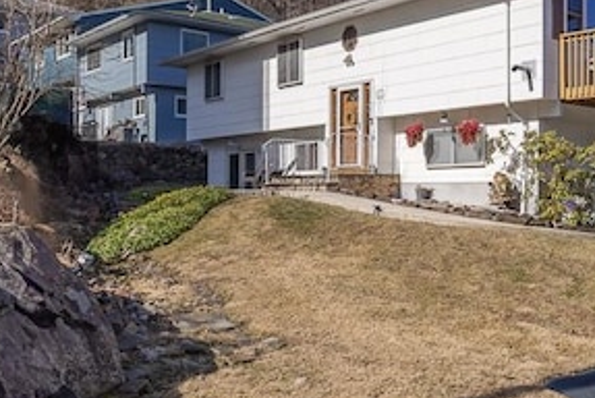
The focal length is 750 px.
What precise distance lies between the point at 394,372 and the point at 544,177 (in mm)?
8541

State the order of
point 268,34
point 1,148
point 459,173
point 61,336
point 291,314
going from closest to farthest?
1. point 61,336
2. point 291,314
3. point 1,148
4. point 459,173
5. point 268,34

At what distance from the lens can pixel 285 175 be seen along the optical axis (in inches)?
732

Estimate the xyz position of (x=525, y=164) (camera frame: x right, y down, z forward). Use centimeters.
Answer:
(424, -64, 1339)

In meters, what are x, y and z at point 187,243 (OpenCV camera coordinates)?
(-1.47, 0.61, 10.90)

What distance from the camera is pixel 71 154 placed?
1887 cm

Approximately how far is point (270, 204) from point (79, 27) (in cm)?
2273

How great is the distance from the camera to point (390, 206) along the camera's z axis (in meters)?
14.1

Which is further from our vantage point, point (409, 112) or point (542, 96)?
point (409, 112)

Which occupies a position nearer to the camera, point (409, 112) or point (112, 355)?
point (112, 355)

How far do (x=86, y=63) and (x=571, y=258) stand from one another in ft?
80.7

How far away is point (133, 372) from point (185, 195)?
24.0 feet

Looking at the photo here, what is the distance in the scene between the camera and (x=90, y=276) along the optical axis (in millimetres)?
9064

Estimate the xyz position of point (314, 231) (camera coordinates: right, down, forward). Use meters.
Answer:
(0.26, 0.44, 10.60)

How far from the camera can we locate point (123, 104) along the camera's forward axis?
92.2 ft

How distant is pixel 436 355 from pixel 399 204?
849 centimetres

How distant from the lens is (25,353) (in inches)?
193

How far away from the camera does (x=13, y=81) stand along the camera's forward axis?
41.8 ft

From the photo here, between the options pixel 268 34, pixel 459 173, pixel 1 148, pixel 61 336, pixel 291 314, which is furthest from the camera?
pixel 268 34

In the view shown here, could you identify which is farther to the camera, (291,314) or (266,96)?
(266,96)

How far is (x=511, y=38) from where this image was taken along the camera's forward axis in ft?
43.8

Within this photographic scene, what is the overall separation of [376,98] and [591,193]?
5.47m

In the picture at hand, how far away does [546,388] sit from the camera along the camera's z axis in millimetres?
5354
